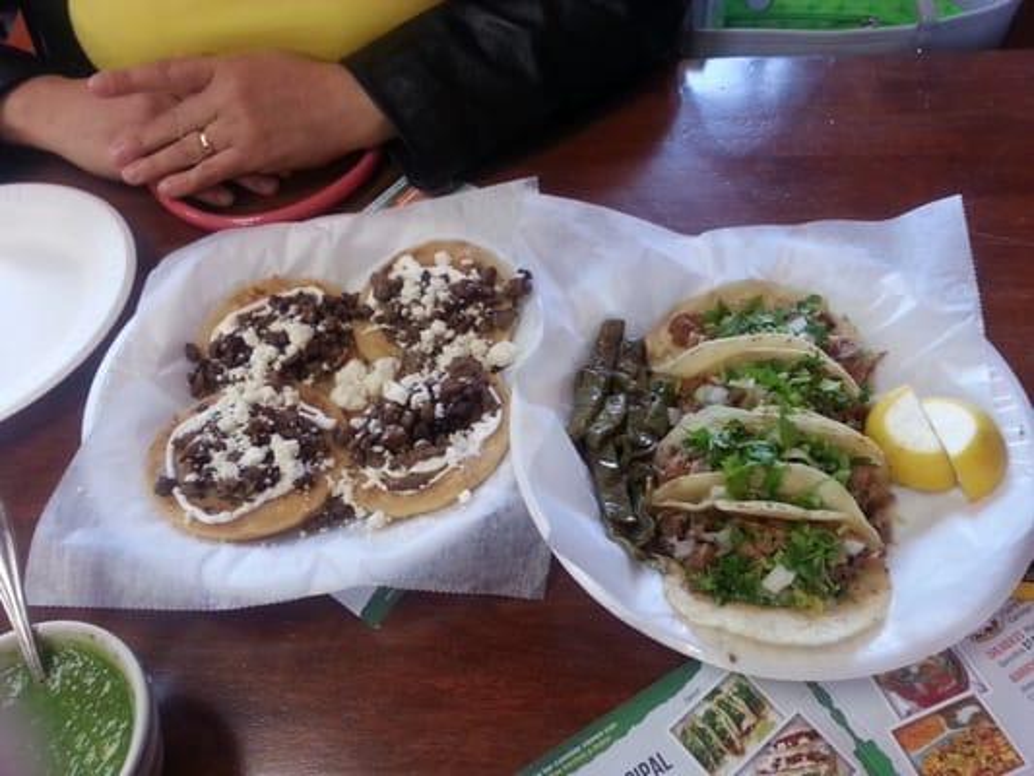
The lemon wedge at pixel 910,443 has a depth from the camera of 28.4 inches.
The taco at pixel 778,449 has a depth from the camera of 28.8 inches.
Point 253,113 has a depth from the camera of 35.2 inches.
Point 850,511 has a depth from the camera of 27.7 inches.
